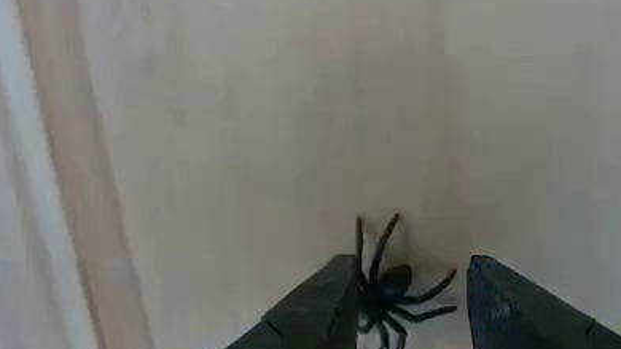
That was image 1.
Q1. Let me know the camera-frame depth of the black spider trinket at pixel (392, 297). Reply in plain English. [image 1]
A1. The depth is 12.4cm.

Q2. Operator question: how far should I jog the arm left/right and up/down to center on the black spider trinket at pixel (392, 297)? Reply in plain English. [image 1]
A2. Move 0.5cm left and 1.0cm down to align with the black spider trinket at pixel (392, 297).

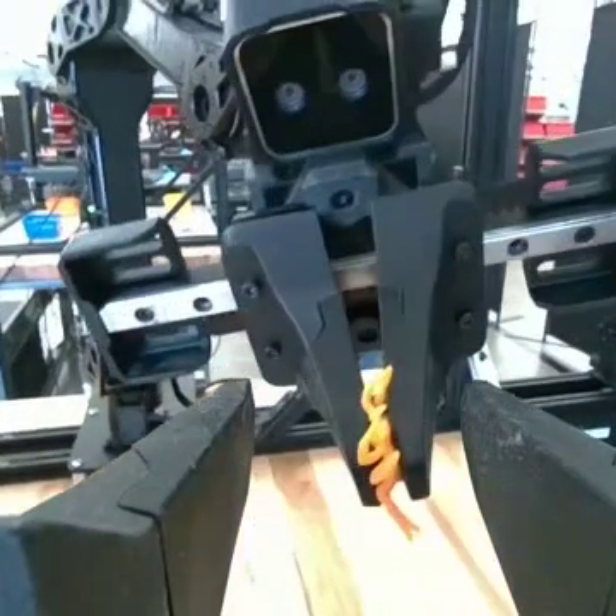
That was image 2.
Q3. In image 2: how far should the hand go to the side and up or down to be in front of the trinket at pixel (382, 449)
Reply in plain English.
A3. The move is 0.4cm right and 1.1cm down.

